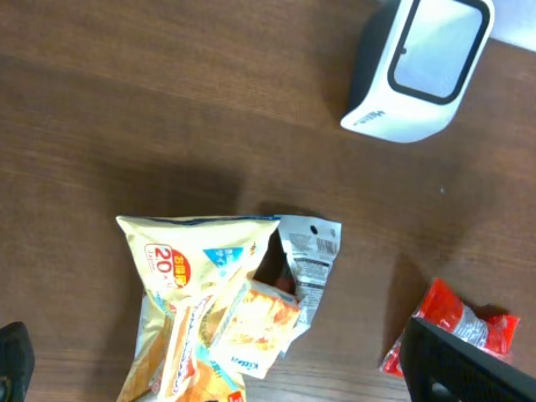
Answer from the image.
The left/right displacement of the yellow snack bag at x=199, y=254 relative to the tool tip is 1.5 cm left.
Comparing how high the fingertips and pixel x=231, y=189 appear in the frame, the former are lower.
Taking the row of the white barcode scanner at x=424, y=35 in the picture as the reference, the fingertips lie below it.
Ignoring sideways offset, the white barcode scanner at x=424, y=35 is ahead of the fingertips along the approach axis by 27.6 cm.
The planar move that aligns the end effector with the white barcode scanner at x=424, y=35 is 17.3 cm right and 6.6 cm up.
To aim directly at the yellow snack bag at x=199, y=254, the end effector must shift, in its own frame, down.
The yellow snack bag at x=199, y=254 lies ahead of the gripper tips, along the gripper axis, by 17.0 cm.
